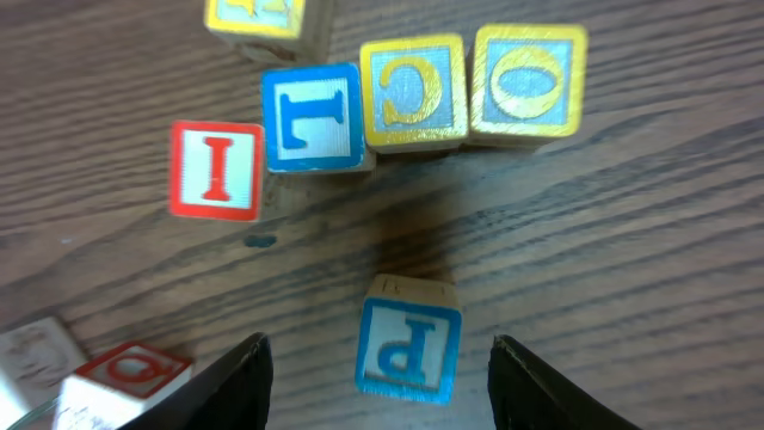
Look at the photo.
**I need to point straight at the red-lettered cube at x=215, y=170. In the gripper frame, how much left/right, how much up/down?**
left: 5 centimetres; up: 3 centimetres

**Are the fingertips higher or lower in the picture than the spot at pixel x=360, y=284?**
lower

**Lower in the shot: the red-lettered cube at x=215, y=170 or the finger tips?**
the finger tips

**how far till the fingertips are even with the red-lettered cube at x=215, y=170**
4 centimetres

